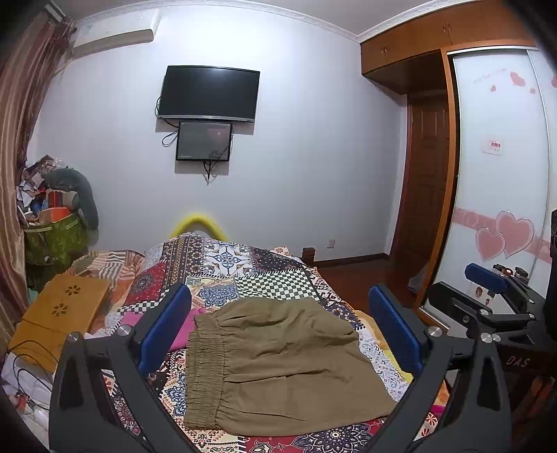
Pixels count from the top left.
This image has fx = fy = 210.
Can you tell how far the patchwork bedspread at pixel x=244, y=272 is from the camera in centimeters? Return JSON.
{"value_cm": 79}

Can you tell how far the spot at pixel x=290, y=399 is from the camera in centimeters? Return JSON.
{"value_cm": 25}

Can you tell how far the olive-brown pants at pixel x=282, y=362 is from the camera in centimeters? Return JSON.
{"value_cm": 35}

Can you tell how far the spot at pixel x=365, y=304 is from the camera in centimeters? Return JSON.
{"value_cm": 154}

Can you tell how far the spot at pixel x=190, y=101 is from the camera in centimeters? Return JSON.
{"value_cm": 124}

